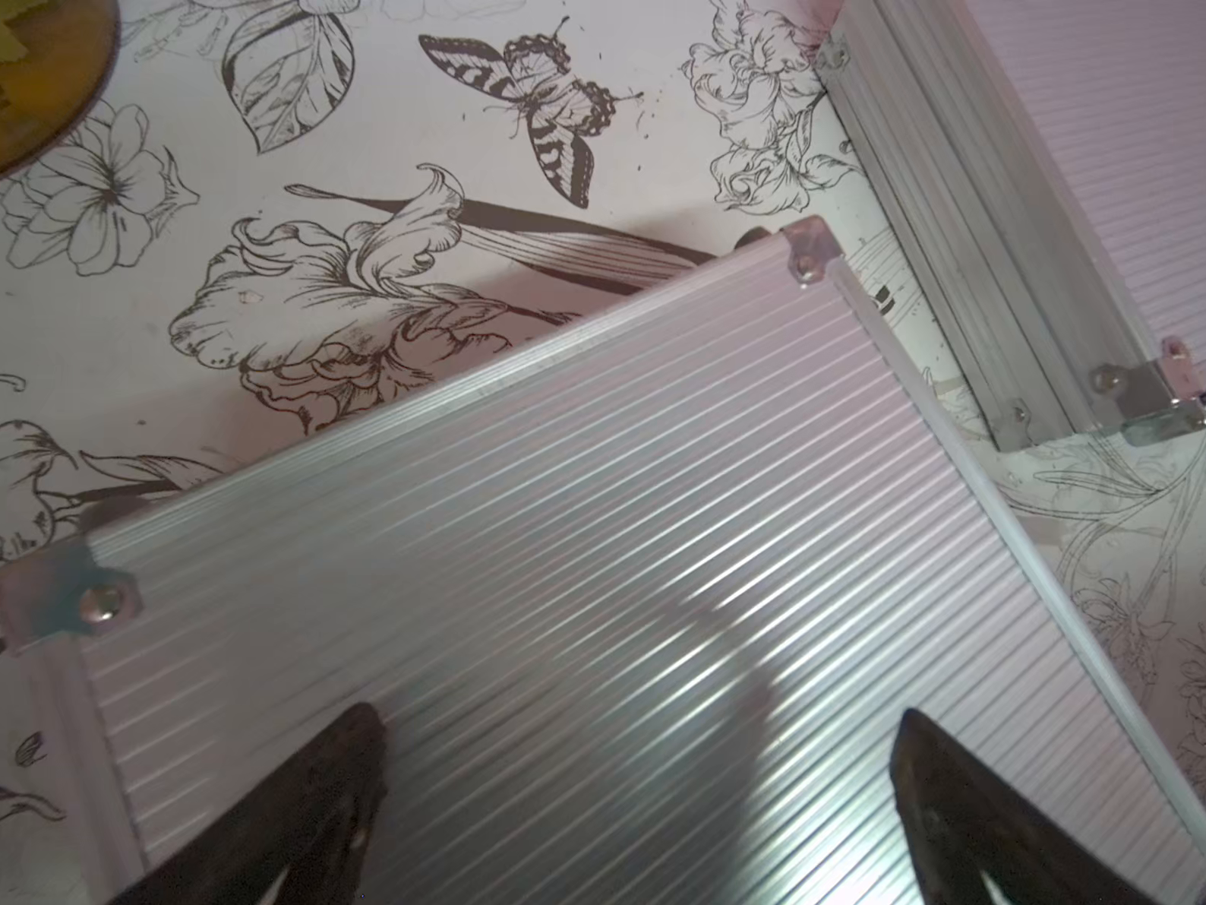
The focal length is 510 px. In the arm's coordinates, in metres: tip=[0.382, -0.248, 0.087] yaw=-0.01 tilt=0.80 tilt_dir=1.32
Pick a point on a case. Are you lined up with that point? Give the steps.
Case: at (640, 564)
Going straight down, the gripper lands at: (624, 722)
Gap right in the image: about 0.004 m
Gap up in the image: about 0.031 m
Image right, in the arm's axes = (cos(yaw), sin(yaw)) = (cos(-0.01), sin(-0.01)) = (1.000, -0.010)
Image up, in the arm's axes = (-sin(yaw), cos(yaw)) = (0.010, 1.000)
Move = gap right * image right + gap up * image up = 0.004 * (1.000, -0.010) + 0.031 * (0.010, 1.000) = (0.004, 0.031) m
New position = tip + move = (0.382, -0.248) + (0.004, 0.031) = (0.386, -0.217) m
Distance to move = sqrt(0.004^2 + 0.031^2) = 0.031 m
Lined up (within 0.02 m)? 0.031 >= 0.02, so no
